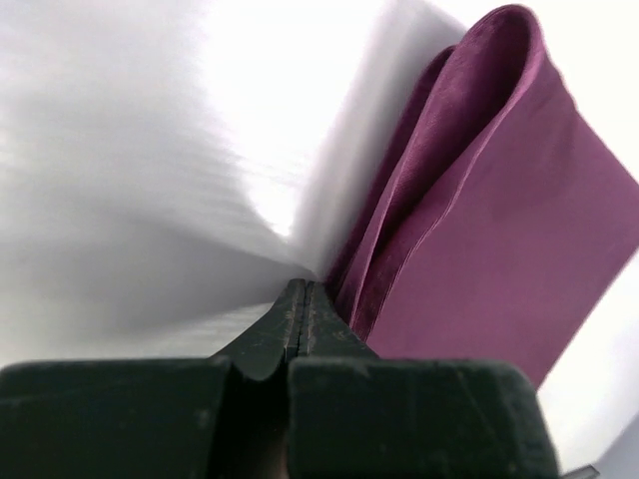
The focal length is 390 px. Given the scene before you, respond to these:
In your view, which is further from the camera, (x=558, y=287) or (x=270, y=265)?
(x=558, y=287)

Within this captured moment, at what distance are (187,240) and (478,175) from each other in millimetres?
119

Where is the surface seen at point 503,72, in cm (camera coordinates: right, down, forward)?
(6.4, -6.1, 13.6)

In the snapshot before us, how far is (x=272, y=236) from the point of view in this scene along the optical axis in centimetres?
13.4

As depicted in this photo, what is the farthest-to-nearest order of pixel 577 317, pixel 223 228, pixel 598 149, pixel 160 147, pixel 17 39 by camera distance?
pixel 577 317 > pixel 598 149 > pixel 223 228 > pixel 160 147 > pixel 17 39

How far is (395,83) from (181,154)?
0.073m

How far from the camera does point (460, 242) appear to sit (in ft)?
0.589

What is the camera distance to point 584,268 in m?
0.252

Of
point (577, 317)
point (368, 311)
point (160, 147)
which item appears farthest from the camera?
point (577, 317)

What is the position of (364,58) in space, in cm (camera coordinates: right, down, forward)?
(1.3, -5.7, 11.9)

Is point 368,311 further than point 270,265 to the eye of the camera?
Yes

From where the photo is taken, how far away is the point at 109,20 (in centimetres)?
8.6

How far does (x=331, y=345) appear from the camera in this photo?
0.083 metres

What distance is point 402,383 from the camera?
32 millimetres

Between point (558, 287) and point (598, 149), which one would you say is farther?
point (558, 287)

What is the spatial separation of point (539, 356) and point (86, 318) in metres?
0.281

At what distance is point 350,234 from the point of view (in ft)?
0.494

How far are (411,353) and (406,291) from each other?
4.3cm

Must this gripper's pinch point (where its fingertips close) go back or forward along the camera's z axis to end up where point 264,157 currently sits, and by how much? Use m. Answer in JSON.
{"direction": "back", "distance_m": 0.030}

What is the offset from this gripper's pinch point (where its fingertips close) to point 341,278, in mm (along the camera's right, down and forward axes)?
(14, -3, 5)

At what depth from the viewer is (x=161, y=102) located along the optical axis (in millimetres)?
99

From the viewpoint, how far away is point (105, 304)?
0.117 meters

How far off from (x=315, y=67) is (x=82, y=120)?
6.3 centimetres

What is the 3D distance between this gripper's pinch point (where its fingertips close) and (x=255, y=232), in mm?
33

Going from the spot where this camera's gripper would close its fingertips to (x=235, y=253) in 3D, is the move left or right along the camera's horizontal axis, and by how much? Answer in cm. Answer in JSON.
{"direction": "left", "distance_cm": 2.3}

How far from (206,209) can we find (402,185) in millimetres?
70

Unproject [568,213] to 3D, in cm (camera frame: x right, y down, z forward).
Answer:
(13.4, -1.8, 21.1)
